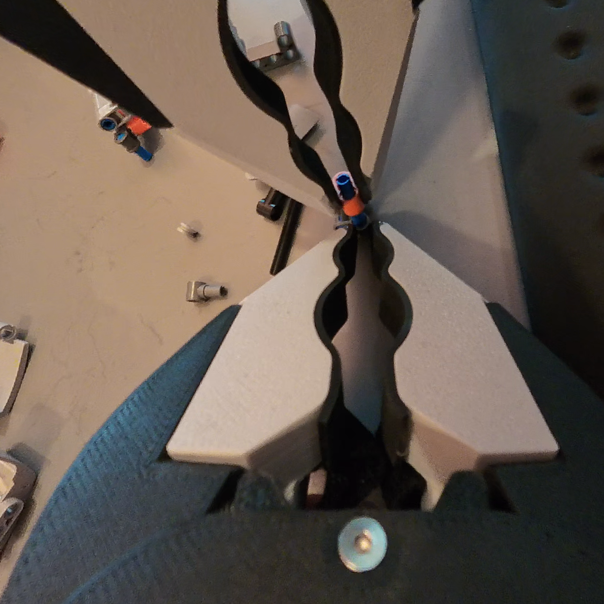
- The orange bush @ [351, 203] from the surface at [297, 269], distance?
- Approximately 4.1 cm.
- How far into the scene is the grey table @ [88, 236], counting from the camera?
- It's 21.3 cm away.
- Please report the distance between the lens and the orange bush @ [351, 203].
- Roughly 13.4 cm from the viewpoint.
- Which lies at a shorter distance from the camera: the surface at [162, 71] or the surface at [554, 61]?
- The surface at [162, 71], it seems.
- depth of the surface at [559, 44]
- It's 11.2 cm away.
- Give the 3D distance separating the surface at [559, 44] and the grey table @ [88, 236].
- Somewhere around 21.9 cm.
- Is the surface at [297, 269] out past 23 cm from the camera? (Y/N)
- N
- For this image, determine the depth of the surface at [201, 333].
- The surface at [201, 333] sits about 9.2 cm away.
